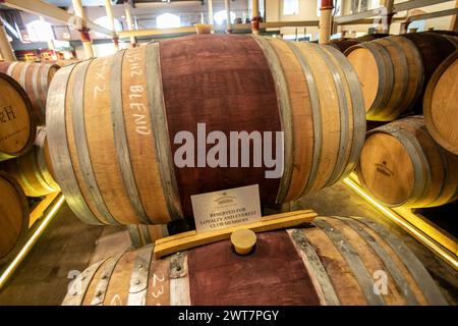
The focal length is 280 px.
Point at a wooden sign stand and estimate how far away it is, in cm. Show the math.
Location: (225, 232)
Endpoints: (154, 251), (315, 214)
Span in pixels = sqrt((315 - 154)^2 + (251 - 214)^2) = 165 px
Physical span ≈ 44.3 cm
Depth = focal length * physical span / span in pixels = 280 * 44.3 / 165 = 75.2 cm
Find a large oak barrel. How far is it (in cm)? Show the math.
Location: (268, 272)
Endpoints: (69, 287), (420, 263)
Span in pixels = sqrt((420 - 69)^2 + (287 - 263)^2) = 352 px
Physical span ≈ 80.6 cm
Depth = focal length * physical span / span in pixels = 280 * 80.6 / 352 = 64.1 cm
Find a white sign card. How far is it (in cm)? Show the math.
Location: (226, 208)
Endpoints: (194, 215), (260, 202)
Span in pixels = sqrt((260 - 194)^2 + (215 - 202)^2) = 67 px
Physical span ≈ 18.5 cm
Depth = focal length * physical span / span in pixels = 280 * 18.5 / 67 = 77.3 cm
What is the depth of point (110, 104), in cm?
70.3
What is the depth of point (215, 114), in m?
0.710
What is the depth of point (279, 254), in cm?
67.2
